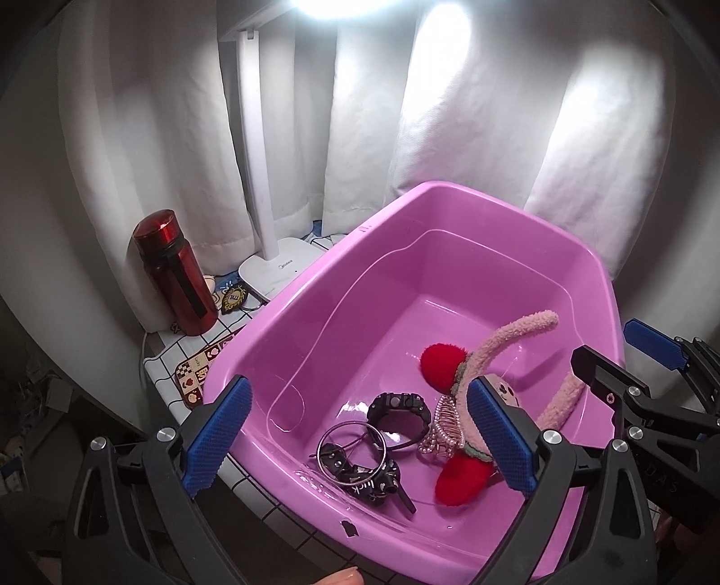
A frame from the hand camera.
Q1. I need to know: is point column 533, row 435 nearer the camera than point column 465, row 291 is?
A1. Yep.

Q2. From where this photo was taken, how far away is point column 391, row 193 (centimeters)?
A2. 32.6

Q3. Is point column 268, row 174 less than 20 cm out from the lens?
A3. Nope.

Q4. how far between point column 465, row 291 and point column 268, row 174
Measure in centimeters.
A4. 34.5

